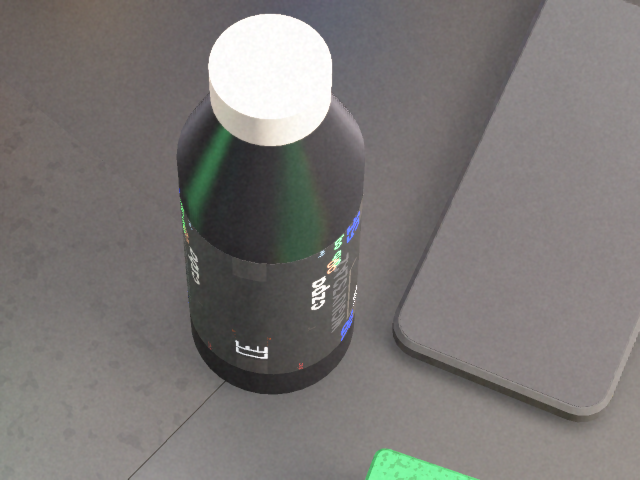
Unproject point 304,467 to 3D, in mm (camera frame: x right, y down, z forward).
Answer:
(-5, 66, 643)

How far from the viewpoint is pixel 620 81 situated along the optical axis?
27.37 inches

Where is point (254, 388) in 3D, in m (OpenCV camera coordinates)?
(-0.019, 0.044, 0.649)

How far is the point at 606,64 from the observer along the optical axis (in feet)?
2.29

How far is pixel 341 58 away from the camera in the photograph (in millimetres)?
707

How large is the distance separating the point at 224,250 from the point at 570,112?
159mm

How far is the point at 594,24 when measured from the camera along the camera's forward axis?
70.5 centimetres

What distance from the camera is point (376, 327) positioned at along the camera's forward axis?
0.66m

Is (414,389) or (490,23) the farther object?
(490,23)

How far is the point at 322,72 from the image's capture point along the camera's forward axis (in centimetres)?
53.5

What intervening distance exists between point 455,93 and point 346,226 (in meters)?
0.14

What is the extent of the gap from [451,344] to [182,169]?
0.12 metres

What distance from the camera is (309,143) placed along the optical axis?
0.55m

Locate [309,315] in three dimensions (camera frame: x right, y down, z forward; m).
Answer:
(-0.003, 0.021, 0.609)

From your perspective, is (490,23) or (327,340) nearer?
(327,340)

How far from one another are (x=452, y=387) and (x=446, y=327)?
18mm

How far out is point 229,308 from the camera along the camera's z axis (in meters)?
0.61

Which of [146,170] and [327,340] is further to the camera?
[146,170]

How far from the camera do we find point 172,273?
26.37 inches

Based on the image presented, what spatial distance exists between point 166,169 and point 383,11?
3.56 inches

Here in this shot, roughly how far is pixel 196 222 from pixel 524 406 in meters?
0.13
